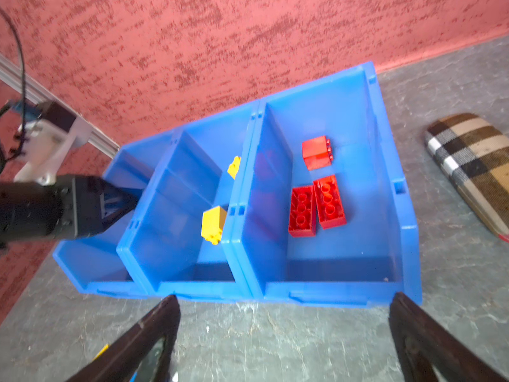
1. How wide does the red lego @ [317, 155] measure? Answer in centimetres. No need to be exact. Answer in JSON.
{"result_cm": 4}
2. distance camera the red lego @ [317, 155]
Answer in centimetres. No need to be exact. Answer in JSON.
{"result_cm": 32}
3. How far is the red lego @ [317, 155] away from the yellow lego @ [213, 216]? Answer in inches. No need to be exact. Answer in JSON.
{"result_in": 7}
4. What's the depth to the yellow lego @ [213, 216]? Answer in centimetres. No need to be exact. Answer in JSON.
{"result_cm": 33}
